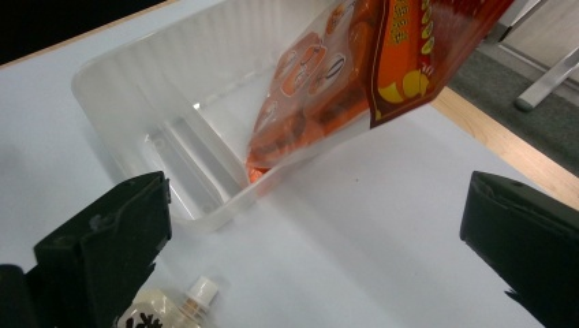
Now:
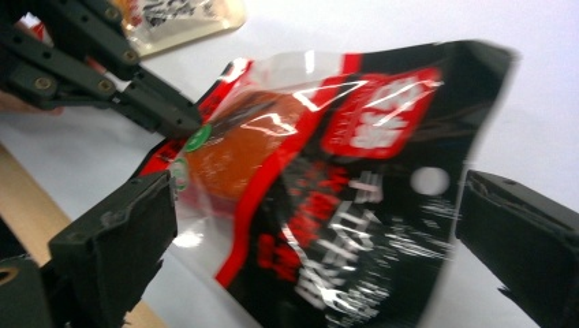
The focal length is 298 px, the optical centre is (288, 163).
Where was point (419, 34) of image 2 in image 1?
out of view
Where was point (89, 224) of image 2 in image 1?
on the gripper
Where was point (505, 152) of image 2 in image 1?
out of view
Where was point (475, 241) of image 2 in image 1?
on the gripper
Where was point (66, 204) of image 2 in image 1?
out of view
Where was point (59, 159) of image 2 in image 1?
out of view
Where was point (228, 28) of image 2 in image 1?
out of view
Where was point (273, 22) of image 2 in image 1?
out of view
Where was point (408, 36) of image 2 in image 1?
out of view
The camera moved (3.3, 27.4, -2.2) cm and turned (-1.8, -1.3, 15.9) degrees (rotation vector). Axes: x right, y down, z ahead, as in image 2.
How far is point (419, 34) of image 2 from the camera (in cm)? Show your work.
Match in image 1: out of view, so can't triangulate
Depth ≈ 18.4 cm
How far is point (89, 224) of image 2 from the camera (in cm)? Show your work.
Match in image 1: it moves with the camera, so can't triangulate
Depth ≈ 6.0 cm
